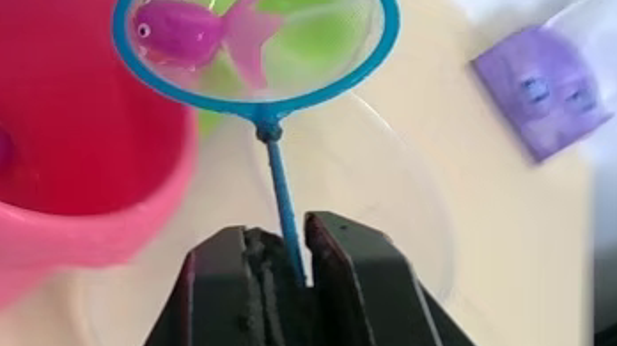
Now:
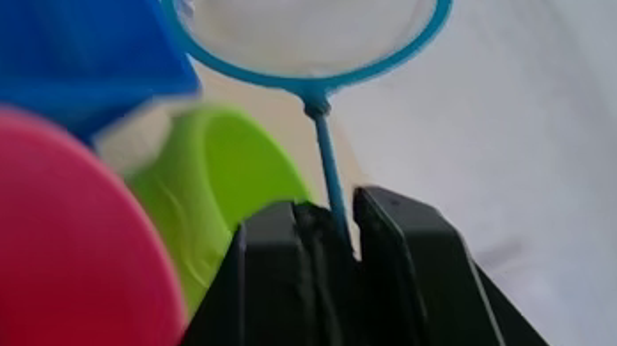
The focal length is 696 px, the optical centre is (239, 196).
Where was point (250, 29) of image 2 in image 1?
out of view
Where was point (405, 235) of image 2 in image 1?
on the gripper
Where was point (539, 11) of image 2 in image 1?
out of view
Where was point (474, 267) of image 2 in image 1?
on the gripper
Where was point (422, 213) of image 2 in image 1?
on the gripper
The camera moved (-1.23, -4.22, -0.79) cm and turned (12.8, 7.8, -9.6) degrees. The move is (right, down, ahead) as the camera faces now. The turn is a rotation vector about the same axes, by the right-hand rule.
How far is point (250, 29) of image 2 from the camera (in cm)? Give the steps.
Match in image 1: out of view, so can't triangulate
Estimated depth ~ 17.8 cm
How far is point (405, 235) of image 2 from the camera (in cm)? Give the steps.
Match in image 1: it moves with the camera, so can't triangulate
Estimated depth ~ 7.2 cm
